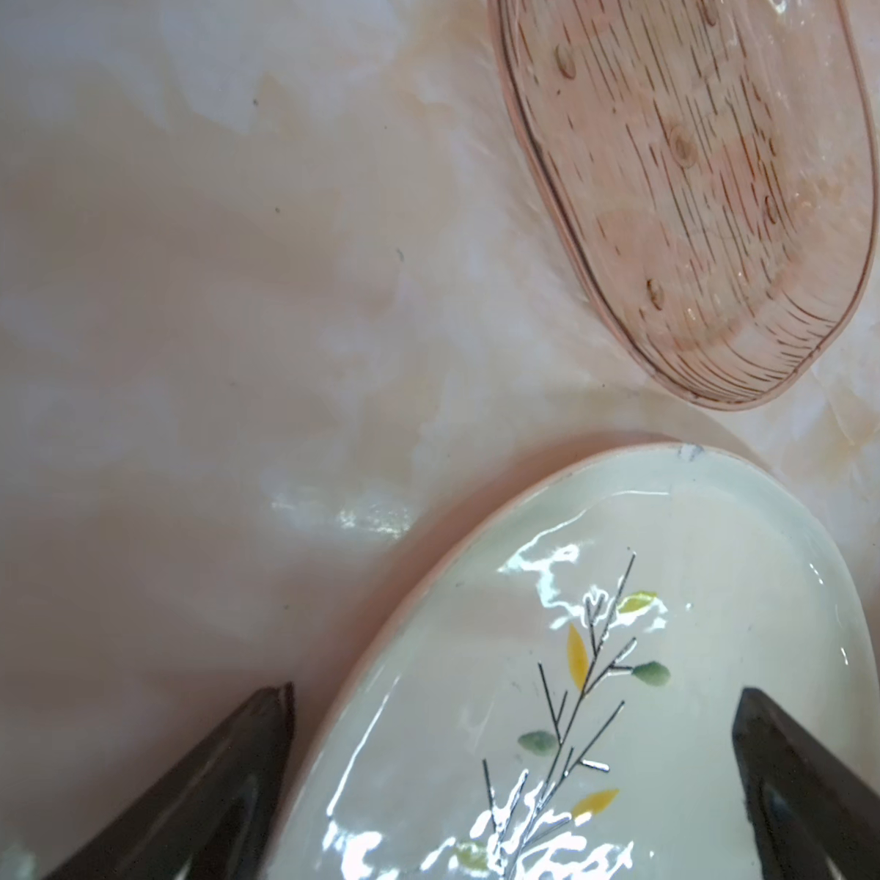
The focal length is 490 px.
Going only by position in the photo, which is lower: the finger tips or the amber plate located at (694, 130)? The finger tips are lower in the photo.
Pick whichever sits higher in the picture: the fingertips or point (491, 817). The fingertips are higher in the picture.
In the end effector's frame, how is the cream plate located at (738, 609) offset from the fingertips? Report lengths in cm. Using the gripper's own axes, the move from the fingertips to the cream plate located at (738, 609) is 7.3cm right, 3.2cm down and 5.5cm forward.
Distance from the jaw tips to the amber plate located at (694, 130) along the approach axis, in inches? The forward offset of the amber plate located at (694, 130) from the gripper's fingertips along the gripper's pointing direction is 4.7in.
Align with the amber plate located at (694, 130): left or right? The amber plate located at (694, 130) is positioned to the gripper's right.
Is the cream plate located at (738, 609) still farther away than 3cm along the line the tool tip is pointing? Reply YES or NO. YES
